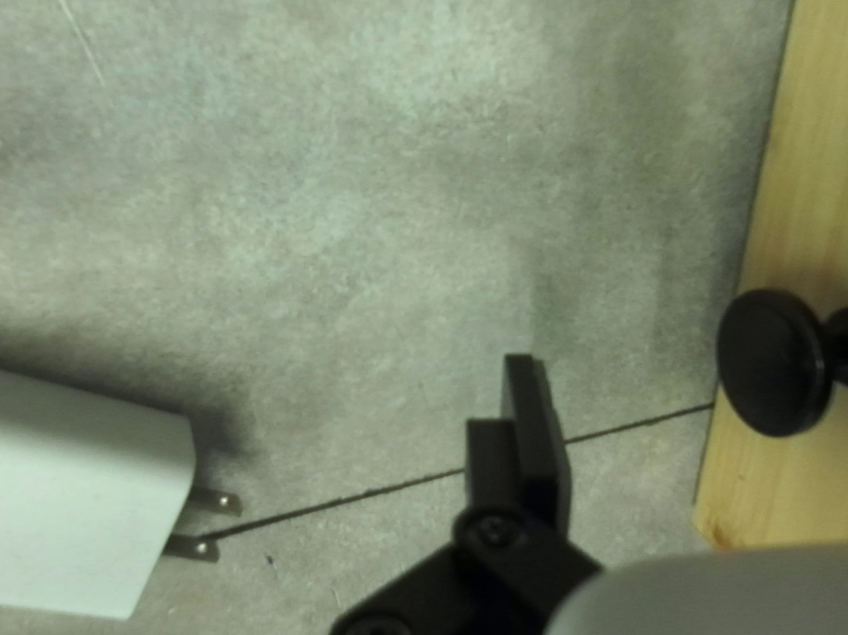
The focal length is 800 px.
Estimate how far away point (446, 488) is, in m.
0.20
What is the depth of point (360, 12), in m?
0.15
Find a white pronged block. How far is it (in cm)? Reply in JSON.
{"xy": [17, 482], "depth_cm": 13.8}
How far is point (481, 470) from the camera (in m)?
0.13
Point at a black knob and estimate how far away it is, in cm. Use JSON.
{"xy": [772, 363], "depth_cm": 17.3}
